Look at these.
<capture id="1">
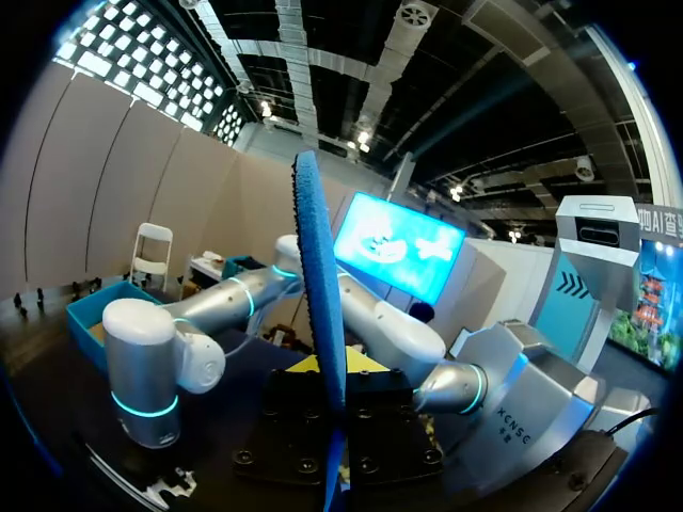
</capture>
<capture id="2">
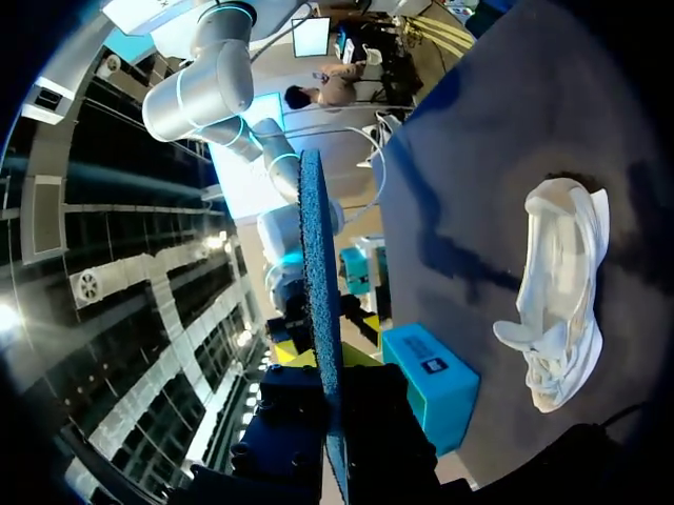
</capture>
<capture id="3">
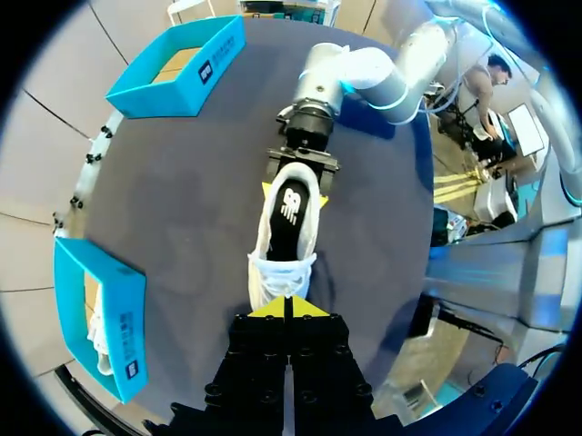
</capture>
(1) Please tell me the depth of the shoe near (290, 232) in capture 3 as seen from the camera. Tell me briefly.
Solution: It's 0.34 m away.
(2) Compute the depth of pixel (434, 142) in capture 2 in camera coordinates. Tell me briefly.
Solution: I'd estimate 0.43 m.
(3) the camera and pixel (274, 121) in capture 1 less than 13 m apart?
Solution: Yes
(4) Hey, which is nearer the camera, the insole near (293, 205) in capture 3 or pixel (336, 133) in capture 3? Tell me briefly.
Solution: The insole near (293, 205) in capture 3, by the look of it.
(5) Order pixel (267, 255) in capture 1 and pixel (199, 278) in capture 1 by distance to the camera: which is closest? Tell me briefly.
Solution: Pixel (199, 278) in capture 1, by the look of it.
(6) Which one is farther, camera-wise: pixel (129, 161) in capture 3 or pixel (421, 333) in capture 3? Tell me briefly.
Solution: I think pixel (421, 333) in capture 3.
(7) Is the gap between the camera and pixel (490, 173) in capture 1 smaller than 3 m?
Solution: No
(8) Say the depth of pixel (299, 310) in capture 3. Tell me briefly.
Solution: Somewhere near 0.10 m.
